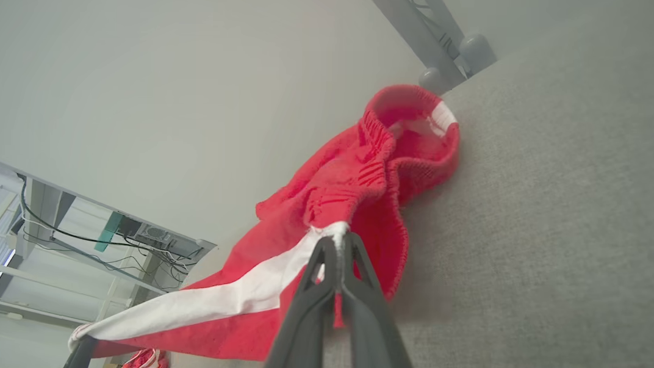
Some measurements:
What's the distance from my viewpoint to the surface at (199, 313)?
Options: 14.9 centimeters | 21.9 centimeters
21.9 centimeters
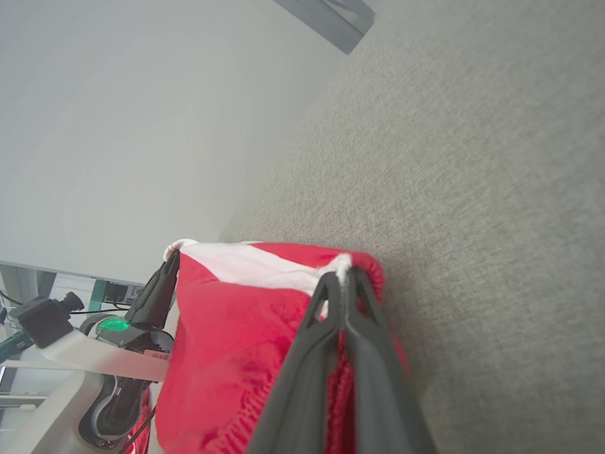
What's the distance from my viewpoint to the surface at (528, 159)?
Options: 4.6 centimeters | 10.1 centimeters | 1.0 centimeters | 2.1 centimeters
10.1 centimeters
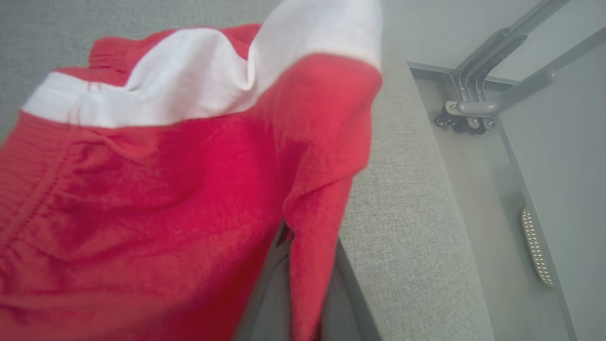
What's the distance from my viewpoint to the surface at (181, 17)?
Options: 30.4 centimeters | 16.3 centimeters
16.3 centimeters
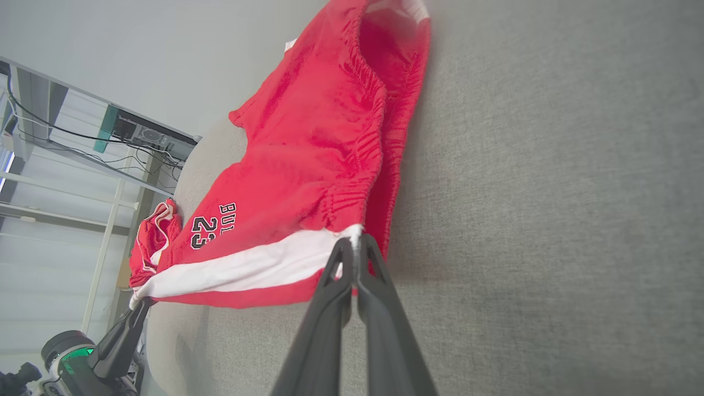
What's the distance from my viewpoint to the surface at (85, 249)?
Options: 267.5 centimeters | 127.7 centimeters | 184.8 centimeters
184.8 centimeters
